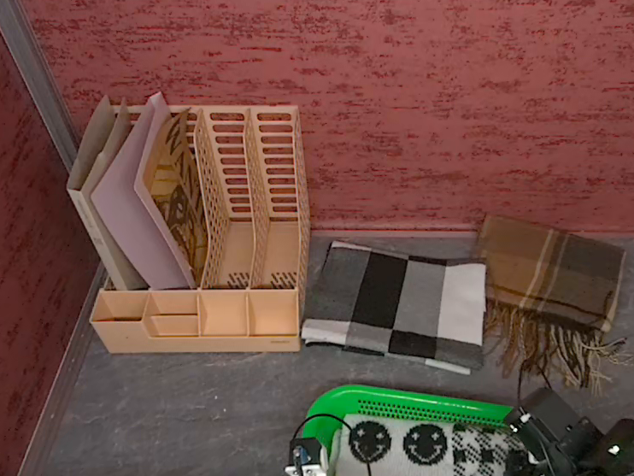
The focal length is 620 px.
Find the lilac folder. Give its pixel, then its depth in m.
(143, 243), 1.004 m
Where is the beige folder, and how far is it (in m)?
(120, 274), 0.993 m
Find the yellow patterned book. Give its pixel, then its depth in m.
(173, 187), 1.011 m
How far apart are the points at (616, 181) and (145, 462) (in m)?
0.961
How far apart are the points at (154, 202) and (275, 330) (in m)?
0.287
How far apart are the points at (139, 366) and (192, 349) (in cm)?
8.9
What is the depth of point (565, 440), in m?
0.633
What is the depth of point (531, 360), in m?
1.051
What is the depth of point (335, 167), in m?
1.140
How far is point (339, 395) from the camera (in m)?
0.894
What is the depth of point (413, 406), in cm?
89.6
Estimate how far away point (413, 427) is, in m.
0.893
